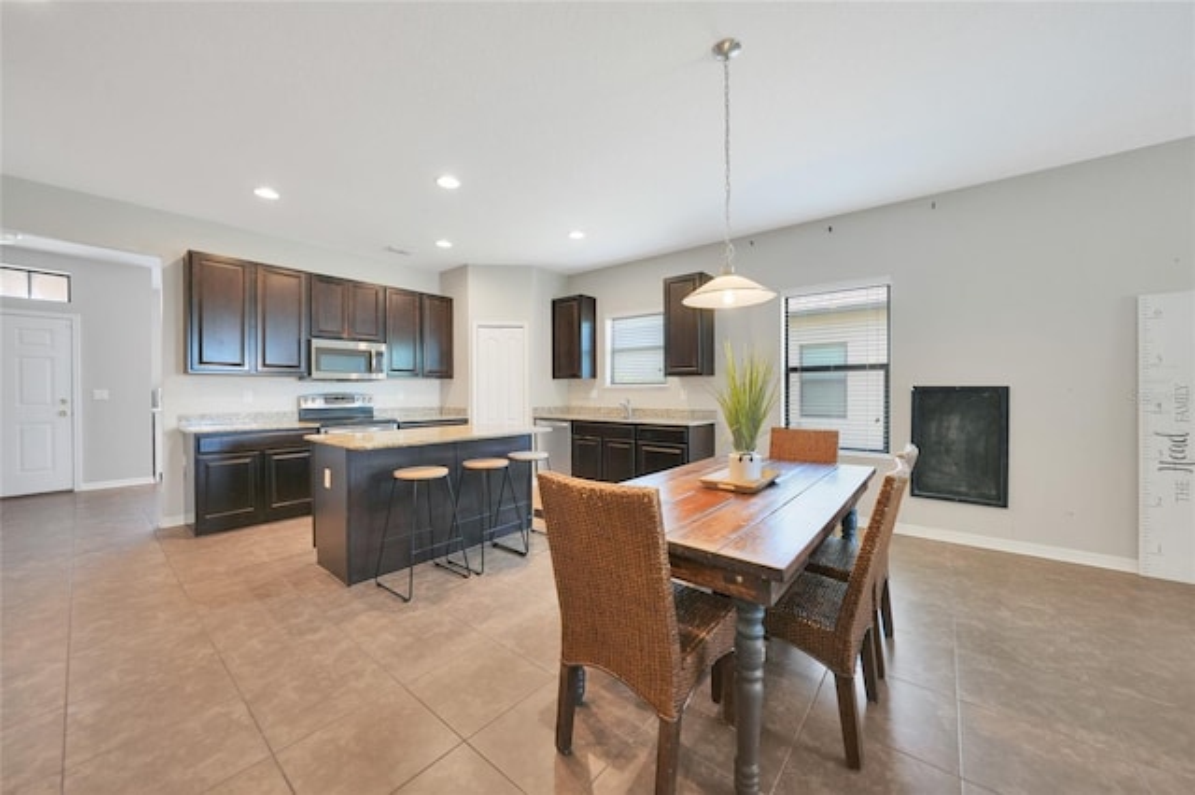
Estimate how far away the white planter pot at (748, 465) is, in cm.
219.7
